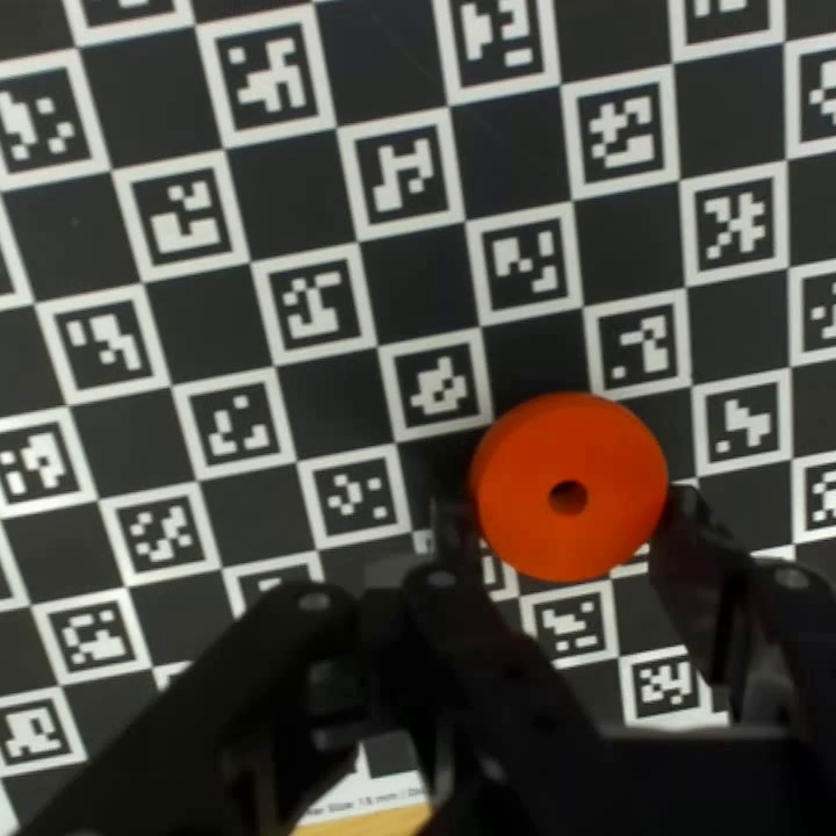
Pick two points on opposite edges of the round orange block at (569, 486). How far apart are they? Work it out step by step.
Physical size ≈ 3.7 cm
Opposite edges: (540, 398), (599, 575)
Apparent size = √((599 - 540)² + (575 - 398)²) = 187 px
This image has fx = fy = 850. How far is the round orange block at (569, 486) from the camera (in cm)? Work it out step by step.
Distance from the camera = focal length × physical size / apparent size = 850 × 3.7 / 187 = 16.8 cm
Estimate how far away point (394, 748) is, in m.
0.19
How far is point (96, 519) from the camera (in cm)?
17.0
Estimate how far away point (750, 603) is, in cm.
12.2
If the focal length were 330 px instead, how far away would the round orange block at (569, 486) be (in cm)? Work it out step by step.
Distance from the camera = focal length × physical size / apparent size = 330 × 3.7 / 187 = 6.5 cm
